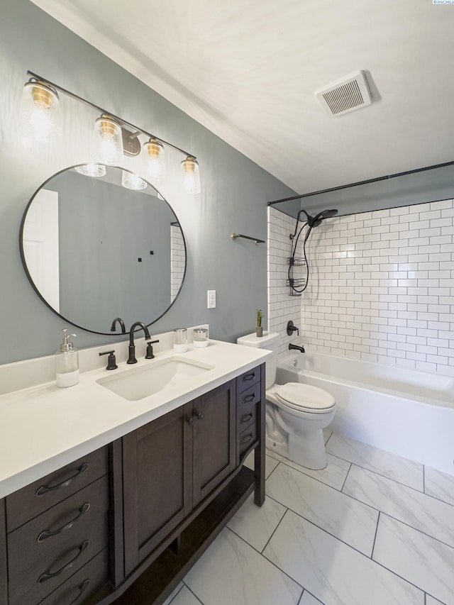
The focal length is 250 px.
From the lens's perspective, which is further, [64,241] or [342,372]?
[342,372]

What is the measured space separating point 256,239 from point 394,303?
1643mm

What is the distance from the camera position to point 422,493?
1587mm

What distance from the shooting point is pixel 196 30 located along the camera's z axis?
3.50 ft

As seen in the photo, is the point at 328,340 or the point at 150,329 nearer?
the point at 150,329

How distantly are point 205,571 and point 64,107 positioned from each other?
2.18m

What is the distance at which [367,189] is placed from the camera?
2.67m

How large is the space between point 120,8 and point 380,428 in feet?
9.77

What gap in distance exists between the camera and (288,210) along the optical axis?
9.11ft

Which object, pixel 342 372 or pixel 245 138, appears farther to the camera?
pixel 342 372

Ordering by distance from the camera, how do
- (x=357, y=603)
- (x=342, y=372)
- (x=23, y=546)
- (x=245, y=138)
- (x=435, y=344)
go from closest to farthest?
1. (x=23, y=546)
2. (x=357, y=603)
3. (x=245, y=138)
4. (x=435, y=344)
5. (x=342, y=372)

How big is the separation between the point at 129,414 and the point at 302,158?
2310 mm

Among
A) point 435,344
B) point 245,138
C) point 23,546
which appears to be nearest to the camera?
point 23,546

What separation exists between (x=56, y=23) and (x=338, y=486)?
113 inches

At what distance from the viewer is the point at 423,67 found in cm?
123

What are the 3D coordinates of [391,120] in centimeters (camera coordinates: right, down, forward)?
(109, -121, 163)

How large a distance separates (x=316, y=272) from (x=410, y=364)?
1369 mm

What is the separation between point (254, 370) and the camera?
134cm

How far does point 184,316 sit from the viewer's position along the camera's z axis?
1.59 meters

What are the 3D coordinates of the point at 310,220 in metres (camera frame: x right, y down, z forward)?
(0.93, -0.91, 2.75)

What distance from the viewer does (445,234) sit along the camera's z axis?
2289mm

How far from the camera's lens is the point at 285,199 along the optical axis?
2322mm

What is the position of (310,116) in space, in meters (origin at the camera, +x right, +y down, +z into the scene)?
(0.54, -1.21, 1.59)
